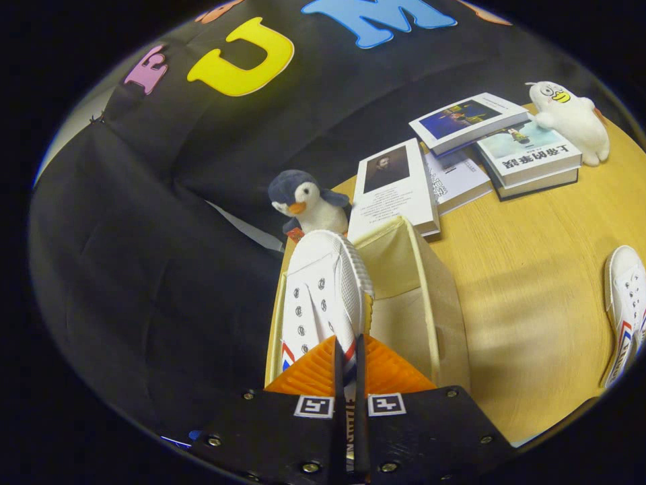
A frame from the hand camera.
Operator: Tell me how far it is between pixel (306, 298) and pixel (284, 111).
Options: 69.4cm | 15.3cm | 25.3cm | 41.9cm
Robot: 69.4cm
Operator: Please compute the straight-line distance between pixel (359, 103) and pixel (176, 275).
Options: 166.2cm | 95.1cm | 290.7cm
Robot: 95.1cm
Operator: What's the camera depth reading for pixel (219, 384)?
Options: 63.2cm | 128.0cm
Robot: 63.2cm
